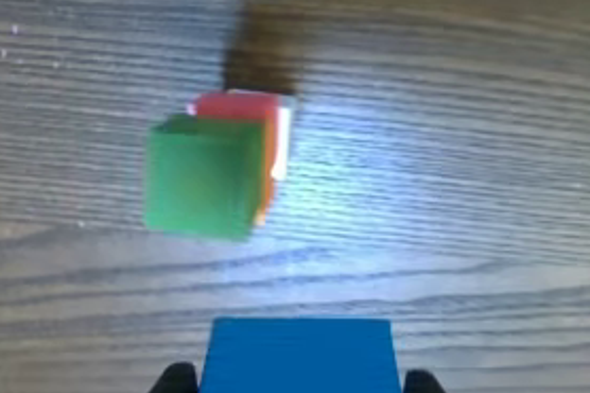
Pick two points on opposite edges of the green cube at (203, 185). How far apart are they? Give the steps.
True size ≈ 3.1 cm
Edge pixels: (199, 234), (210, 120)
Size in pixels = √((210 − 199)² + (234 − 120)²) = 115 px
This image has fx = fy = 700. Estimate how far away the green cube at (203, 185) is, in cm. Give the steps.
Distance = focal length × true size / size in pixels = 700 × 3.1 / 115 = 18.9 cm
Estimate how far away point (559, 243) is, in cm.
27.4
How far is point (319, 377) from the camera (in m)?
0.096
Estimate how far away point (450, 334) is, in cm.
28.9
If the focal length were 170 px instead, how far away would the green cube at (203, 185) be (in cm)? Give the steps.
Distance = focal length × true size / size in pixels = 170 × 3.1 / 115 = 4.6 cm
